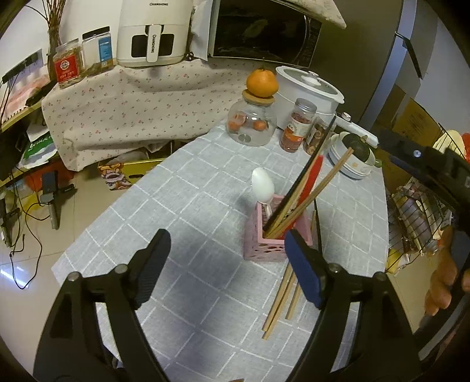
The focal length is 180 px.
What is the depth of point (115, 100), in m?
0.43
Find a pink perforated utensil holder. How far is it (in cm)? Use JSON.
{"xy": [258, 248], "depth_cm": 23.6}
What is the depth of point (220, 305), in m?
0.23
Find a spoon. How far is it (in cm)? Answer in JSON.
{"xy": [261, 183], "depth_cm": 22.3}
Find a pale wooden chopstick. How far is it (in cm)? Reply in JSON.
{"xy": [268, 332], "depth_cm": 20.5}
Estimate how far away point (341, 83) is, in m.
0.63
